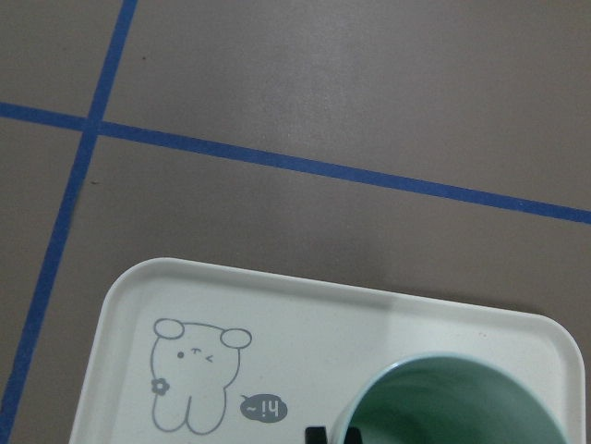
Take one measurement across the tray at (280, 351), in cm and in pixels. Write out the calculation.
Real size ≈ 31.4 cm
Edge pixels: (91, 351), (579, 351)
Size in the image = 579 − 91 = 488 px
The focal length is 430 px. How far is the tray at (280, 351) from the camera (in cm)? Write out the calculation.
Distance = focal length × real size ÷ size in the image = 430 × 31.4 ÷ 488 = 27.7 cm
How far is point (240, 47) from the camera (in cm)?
31.3
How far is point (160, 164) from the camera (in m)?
0.288
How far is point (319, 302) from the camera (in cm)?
27.8
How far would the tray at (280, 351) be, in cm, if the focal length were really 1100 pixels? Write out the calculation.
Distance = focal length × real size ÷ size in the image = 1100 × 31.4 ÷ 488 = 70.8 cm
